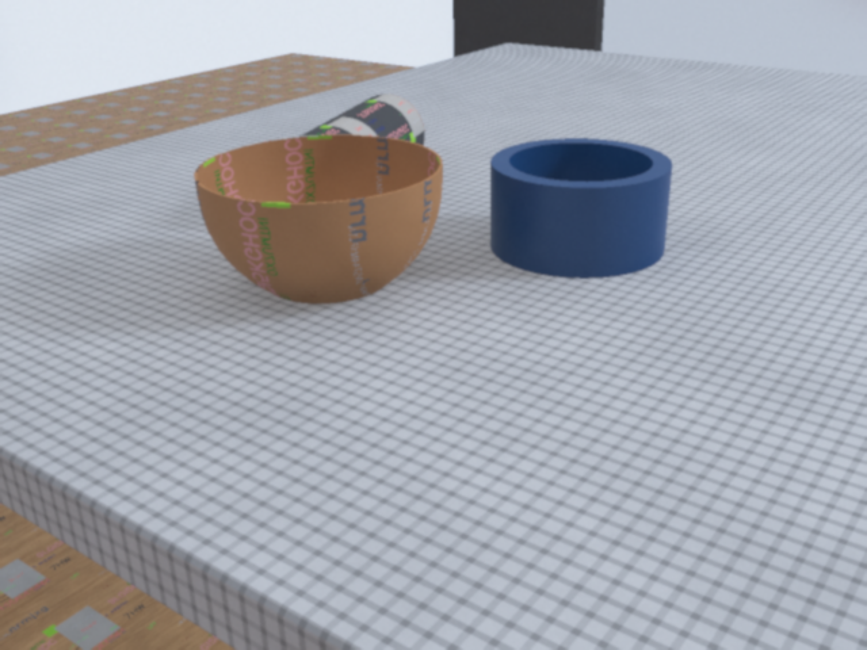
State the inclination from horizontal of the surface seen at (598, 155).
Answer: ~90°
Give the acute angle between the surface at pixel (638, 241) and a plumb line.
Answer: ~0°
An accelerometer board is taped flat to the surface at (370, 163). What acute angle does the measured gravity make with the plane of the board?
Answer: ~6°
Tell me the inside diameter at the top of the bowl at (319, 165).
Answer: ~12 cm
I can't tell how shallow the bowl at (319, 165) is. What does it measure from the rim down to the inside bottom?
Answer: ~5 cm
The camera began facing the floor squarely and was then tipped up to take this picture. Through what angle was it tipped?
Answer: ~64°
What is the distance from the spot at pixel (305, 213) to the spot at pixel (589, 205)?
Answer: ~14 cm
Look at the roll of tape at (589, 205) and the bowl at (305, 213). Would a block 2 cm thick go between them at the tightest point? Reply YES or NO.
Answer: YES
